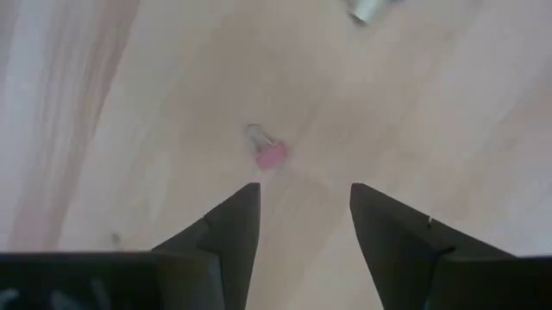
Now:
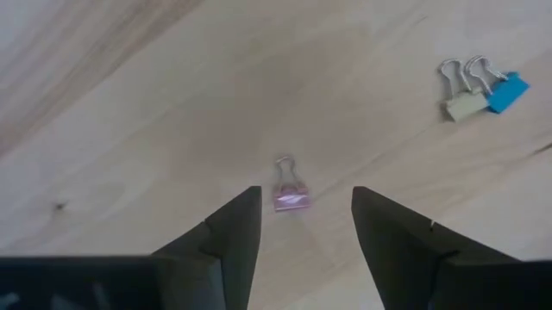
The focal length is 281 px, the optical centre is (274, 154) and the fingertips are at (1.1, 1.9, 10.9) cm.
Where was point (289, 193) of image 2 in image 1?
[266, 150]
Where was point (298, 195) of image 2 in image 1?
[274, 147]
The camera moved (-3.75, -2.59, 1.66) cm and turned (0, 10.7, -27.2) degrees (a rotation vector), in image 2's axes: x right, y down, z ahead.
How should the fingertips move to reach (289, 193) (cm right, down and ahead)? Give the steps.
Same point in image 1: (266, 150)
Lens distortion: small
Without the rotation = (266, 150) rotated by (0, -10.7, 27.2) degrees = (217, 134)
Parallax in x = 217 - 289 = -72 px
Pixels from centre = 217 - 274 = -57 px
Depth = (focal length × move right - pixels from centre × move ahead) / parallax = (281 × (-3.75) - (-57) × 1.66) / (-72) = (-1053.75 - (-94.62)) / (-72) = -959.13 / (-72) = 13.3 cm
Right of the camera = (x - centre x) × depth / focal length = (289 - 274) × 13.3 / 281 = 0.7 cm
Down from the camera = (y - centre y) × depth / focal length = (193 - 154) × 13.3 / 281 = 1.8 cm
From the fingertips = (right, down, depth) - fingertips = (0.7, 1.8, 13.3) - (1.1, 1.9, 10.9) = (-0.4, -0.1, 2.4) cm
If I closed now, would that point be between the fingertips? no
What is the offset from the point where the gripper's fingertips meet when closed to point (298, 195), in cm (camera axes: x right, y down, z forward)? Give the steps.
Same point in image 1: (274, 147)
Lens distortion: small
Without the rotation = (274, 147) rotated by (0, -10.7, 27.2) degrees = (226, 135)
Parallax in x = 226 - 298 = -72 px
Pixels from centre = 226 - 274 = -48 px
Depth = (focal length × move right - pixels from centre × move ahead) / parallax = (281 × (-3.75) - (-48) × 1.66) / (-72) = (-1053.75 - (-79.68)) / (-72) = -974.07 / (-72) = 13.5 cm
Right of the camera = (x - centre x) × depth / focal length = (298 - 274) × 13.5 / 281 = 1.2 cm
Down from the camera = (y - centre y) × depth / focal length = (195 - 154) × 13.5 / 281 = 2.0 cm
From the fingertips = (right, down, depth) - fingertips = (1.2, 2.0, 13.5) - (1.1, 1.9, 10.9) = (0.1, 0.1, 2.6) cm
If I closed now, would that point be between the fingertips? no
